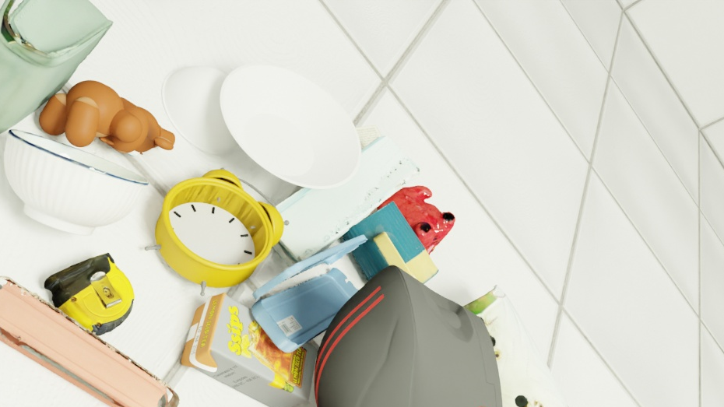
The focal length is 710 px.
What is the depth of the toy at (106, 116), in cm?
68.6
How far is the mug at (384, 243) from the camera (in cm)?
87.8
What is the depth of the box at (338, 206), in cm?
83.0
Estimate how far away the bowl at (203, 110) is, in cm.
80.2
